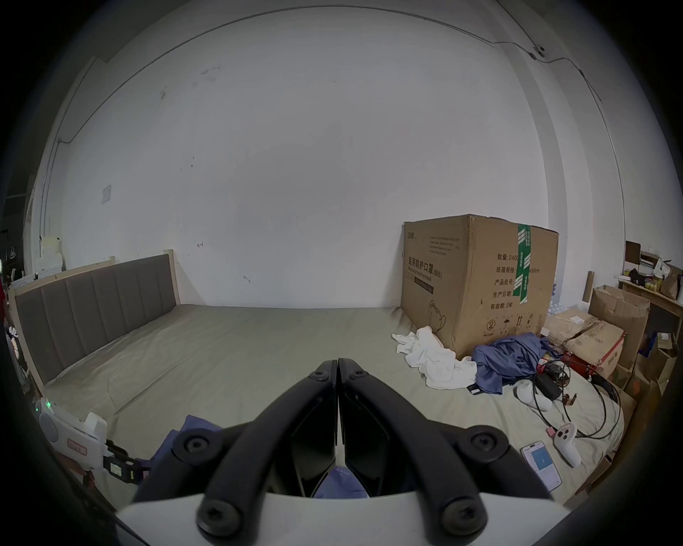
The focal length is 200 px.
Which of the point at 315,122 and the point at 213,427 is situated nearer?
the point at 213,427

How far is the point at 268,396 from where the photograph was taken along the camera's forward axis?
0.460 metres

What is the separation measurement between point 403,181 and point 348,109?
0.559 metres

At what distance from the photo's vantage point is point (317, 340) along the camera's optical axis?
0.779 metres

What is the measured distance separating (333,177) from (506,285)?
3.182 feet

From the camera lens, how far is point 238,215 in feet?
3.487

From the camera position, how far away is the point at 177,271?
3.638ft

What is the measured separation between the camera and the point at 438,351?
59.2 cm

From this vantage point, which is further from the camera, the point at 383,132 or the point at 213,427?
the point at 383,132

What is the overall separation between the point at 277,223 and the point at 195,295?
769mm

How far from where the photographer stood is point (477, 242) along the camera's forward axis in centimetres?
50.5

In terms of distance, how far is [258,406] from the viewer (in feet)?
1.369

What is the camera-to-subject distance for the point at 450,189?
3.455 ft

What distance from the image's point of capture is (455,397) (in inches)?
16.97

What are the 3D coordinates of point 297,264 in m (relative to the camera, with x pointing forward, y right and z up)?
(1.127, -0.252, 0.053)

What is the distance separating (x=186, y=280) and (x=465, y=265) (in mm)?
1550

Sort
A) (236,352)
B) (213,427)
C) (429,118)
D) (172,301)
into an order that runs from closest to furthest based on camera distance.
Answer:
(213,427) < (236,352) < (429,118) < (172,301)

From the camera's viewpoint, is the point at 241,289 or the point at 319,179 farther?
the point at 241,289

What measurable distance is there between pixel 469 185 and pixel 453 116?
501 millimetres

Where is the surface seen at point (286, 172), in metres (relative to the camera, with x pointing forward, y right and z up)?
(1.025, -0.313, 0.571)

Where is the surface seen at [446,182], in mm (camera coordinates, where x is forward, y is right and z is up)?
(1045, 635, 554)

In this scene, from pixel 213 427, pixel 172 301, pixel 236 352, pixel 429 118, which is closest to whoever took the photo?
pixel 213 427

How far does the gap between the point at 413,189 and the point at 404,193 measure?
6.3 centimetres
